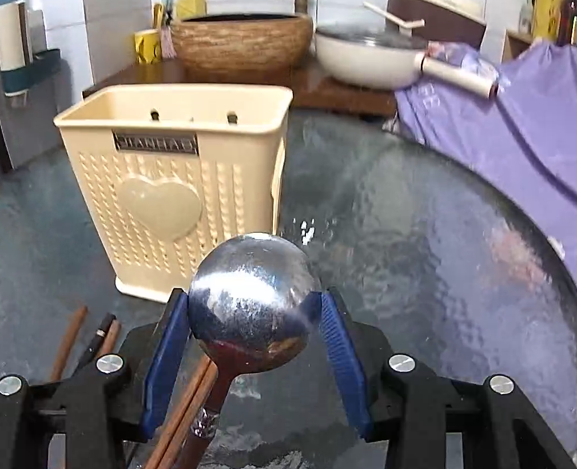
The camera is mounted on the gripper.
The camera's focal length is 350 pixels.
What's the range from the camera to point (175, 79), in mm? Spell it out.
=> Seven hundred ninety-one millimetres.
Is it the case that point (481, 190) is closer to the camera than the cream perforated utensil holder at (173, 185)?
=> No.
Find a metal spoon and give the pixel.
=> (250, 290)
